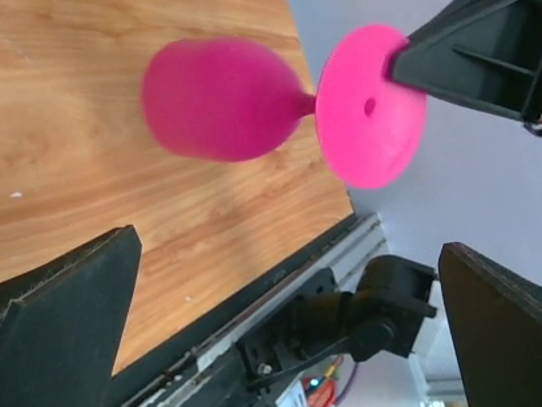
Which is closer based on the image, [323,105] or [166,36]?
[323,105]

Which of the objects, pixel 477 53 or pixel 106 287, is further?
pixel 477 53

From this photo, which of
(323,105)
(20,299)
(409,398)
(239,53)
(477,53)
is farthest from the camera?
(409,398)

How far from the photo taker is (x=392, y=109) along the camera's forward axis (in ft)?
0.805

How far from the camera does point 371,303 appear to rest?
46.5cm

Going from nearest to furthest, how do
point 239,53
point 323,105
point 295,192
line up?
point 323,105 → point 239,53 → point 295,192

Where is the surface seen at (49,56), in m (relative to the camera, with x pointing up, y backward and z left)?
(0.107, -0.377, 0.160)

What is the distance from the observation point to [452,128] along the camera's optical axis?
73.0cm

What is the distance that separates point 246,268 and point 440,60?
12.53 inches

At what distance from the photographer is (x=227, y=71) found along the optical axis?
30.0cm

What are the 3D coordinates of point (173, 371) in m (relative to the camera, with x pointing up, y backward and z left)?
(-0.133, -0.418, 0.077)

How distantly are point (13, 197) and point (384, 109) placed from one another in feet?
0.781

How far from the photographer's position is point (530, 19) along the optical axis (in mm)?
256

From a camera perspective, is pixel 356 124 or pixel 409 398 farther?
pixel 409 398

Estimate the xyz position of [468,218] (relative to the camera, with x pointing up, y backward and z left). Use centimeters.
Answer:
(-2.3, -75.8, -29.2)

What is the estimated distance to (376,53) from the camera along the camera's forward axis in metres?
0.232

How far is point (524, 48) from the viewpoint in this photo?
0.260 m

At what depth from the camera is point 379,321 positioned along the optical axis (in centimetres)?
45.8

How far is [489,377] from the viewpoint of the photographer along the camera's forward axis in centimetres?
11.0

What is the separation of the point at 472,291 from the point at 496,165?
2.161ft

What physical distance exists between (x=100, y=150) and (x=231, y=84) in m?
0.149

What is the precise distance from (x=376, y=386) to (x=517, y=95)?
52.0cm

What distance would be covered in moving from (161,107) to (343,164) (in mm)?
149
